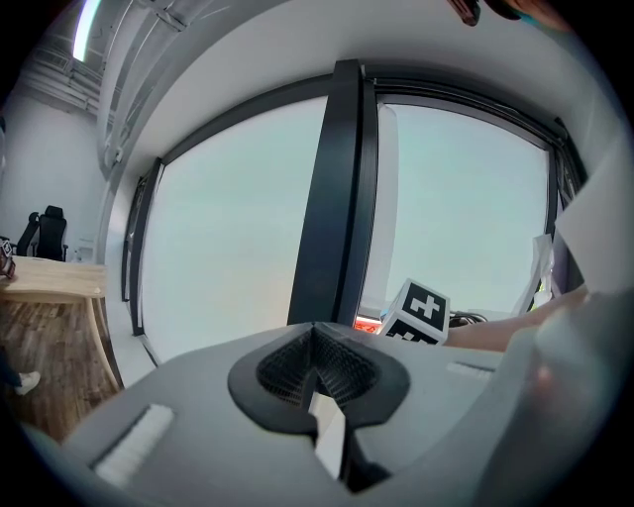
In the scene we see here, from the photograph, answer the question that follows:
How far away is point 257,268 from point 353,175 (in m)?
0.45

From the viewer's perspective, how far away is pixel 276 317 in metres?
0.51

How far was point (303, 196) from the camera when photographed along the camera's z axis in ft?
1.52

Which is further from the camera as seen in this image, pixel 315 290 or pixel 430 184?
pixel 430 184

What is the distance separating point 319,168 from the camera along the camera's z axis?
26.0 cm

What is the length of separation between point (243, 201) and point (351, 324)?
1.886 ft

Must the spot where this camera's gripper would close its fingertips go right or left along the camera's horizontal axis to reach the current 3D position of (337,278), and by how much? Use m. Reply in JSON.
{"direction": "right", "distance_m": 0.026}

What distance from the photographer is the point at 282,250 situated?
19.40 inches

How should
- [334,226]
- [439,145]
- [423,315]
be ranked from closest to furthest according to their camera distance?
1. [423,315]
2. [334,226]
3. [439,145]

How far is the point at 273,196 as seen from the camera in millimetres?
501

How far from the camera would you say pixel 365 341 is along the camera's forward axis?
79 millimetres

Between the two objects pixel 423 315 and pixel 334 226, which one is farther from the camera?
pixel 334 226

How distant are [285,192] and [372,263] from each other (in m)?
0.39

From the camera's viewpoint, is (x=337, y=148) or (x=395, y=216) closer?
(x=337, y=148)

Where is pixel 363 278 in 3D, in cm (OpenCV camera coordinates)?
(8.1, 4.5, 24.6)

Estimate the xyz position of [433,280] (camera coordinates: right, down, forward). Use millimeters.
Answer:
(399, 96, 427)

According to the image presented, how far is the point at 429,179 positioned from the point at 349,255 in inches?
16.23

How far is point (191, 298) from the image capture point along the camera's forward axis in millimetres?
724

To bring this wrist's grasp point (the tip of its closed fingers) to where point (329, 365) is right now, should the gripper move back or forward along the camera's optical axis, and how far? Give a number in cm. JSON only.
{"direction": "back", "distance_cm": 2.3}

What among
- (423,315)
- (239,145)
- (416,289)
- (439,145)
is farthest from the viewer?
(239,145)

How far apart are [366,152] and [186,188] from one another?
1056 millimetres

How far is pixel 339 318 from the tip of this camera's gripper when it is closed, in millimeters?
154

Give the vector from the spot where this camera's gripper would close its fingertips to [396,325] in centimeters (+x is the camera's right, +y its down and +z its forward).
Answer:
(8.0, 2.6, 3.1)

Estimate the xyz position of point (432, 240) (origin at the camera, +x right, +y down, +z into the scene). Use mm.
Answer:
(378, -40, 413)

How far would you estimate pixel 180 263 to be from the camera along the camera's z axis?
0.76m

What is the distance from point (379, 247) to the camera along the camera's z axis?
0.47 metres

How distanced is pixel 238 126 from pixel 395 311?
3.130 feet
